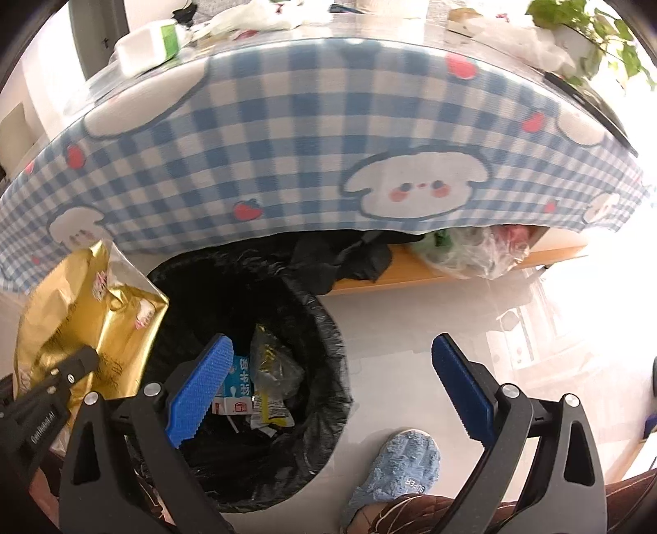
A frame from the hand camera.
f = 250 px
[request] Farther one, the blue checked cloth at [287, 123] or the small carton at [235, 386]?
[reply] Probably the small carton.
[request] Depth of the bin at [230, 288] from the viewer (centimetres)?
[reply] Looks like 29.7 cm.
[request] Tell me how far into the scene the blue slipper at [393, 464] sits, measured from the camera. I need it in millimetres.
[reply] 310 mm.
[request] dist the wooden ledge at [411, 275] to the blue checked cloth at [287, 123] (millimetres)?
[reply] Straight line: 287 mm.
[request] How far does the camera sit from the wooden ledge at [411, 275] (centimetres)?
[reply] About 36.0 cm.
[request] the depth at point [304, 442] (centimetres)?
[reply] Depth: 17.5 cm.
